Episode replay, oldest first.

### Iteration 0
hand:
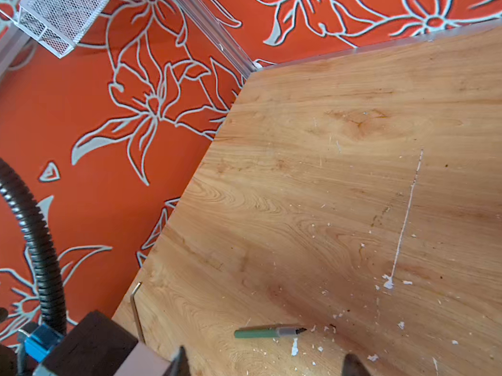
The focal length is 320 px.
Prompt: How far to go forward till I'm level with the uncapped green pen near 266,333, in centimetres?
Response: about 24.4 cm


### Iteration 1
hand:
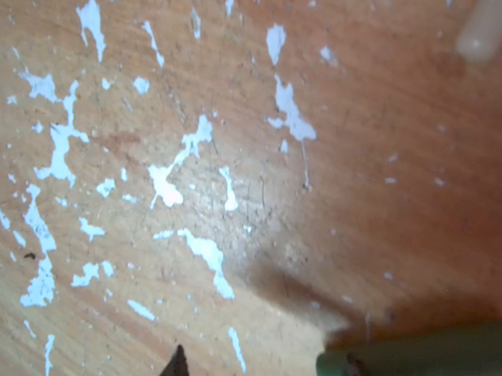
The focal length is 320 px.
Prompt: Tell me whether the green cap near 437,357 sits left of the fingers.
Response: nope

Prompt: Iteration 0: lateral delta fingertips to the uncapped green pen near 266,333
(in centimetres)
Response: 0.6 cm right

